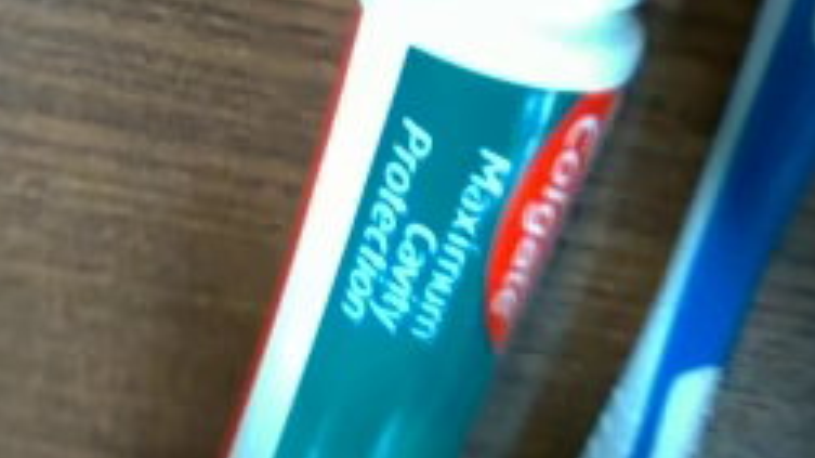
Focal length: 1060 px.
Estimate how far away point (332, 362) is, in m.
0.091
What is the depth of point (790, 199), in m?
0.092
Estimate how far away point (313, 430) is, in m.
0.096
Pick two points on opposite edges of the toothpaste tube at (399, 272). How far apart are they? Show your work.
Actual span ≈ 2.0 cm
Opposite edges: (297, 237), (521, 314)
Span in pixels = √((521 - 297)² + (314 - 237)²) = 237 px
